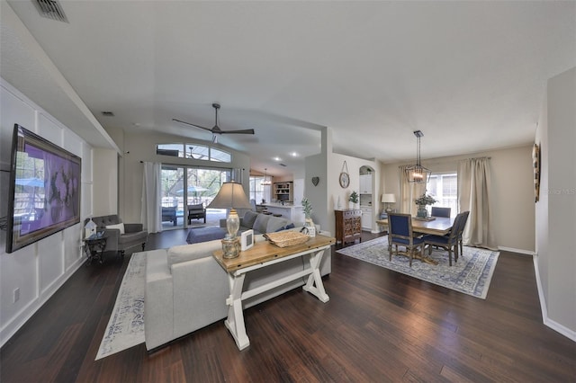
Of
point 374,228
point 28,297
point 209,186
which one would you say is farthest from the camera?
point 209,186

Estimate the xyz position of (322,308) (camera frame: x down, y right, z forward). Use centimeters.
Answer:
(132, 39, 210)

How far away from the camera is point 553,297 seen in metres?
1.84

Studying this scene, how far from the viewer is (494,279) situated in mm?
2826

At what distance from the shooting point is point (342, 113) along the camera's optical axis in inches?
136

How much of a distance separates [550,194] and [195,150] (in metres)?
7.83

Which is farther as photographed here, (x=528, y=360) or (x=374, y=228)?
(x=374, y=228)

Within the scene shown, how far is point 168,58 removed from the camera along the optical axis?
225 cm

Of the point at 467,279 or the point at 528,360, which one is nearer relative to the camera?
the point at 528,360

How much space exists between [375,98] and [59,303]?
4.86 metres

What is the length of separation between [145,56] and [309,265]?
10.8 ft

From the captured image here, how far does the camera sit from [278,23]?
1.73 meters

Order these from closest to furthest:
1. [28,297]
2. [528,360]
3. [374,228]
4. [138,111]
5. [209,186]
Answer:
1. [528,360]
2. [28,297]
3. [138,111]
4. [374,228]
5. [209,186]

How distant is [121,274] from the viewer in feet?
9.50

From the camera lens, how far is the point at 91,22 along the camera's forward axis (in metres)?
1.73

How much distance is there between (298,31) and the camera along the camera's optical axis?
1.80m

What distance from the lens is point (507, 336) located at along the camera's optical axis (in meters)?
1.70

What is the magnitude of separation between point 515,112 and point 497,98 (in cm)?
66

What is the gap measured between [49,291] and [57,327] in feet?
2.97

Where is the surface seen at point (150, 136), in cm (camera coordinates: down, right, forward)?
(-174, -430, 587)

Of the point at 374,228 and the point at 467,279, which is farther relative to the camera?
the point at 374,228

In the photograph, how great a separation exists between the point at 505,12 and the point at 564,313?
8.90 ft

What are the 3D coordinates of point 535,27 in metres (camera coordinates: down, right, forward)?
(-1.39, 2.08, 1.58)
